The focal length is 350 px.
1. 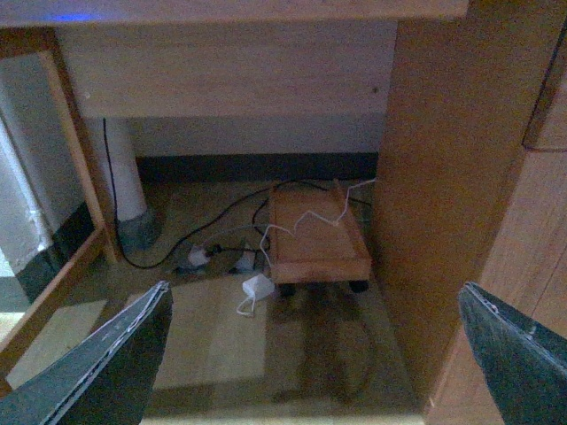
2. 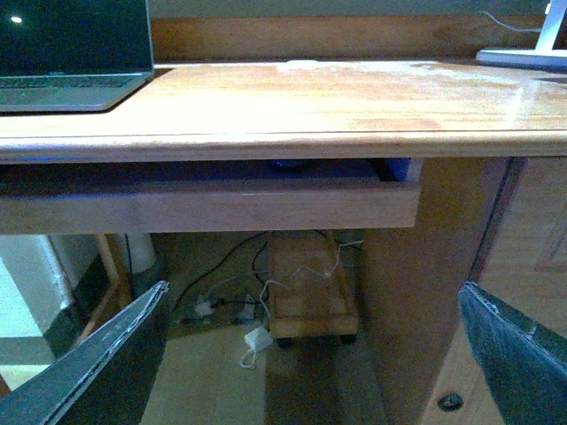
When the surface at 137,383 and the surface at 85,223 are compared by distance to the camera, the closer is the surface at 137,383.
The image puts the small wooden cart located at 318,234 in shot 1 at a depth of 40.9 inches.
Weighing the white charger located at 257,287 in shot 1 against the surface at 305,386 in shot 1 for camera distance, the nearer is the surface at 305,386 in shot 1.
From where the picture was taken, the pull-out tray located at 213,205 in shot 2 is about 14.3 inches away.
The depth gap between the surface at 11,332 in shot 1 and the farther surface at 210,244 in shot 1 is 14.6 inches.
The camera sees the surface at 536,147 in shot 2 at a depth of 13.4 inches.
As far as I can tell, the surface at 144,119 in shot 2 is 15.4 inches from the camera.
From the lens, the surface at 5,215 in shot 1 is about 30.0 inches away.
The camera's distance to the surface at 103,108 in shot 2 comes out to 16.6 inches.
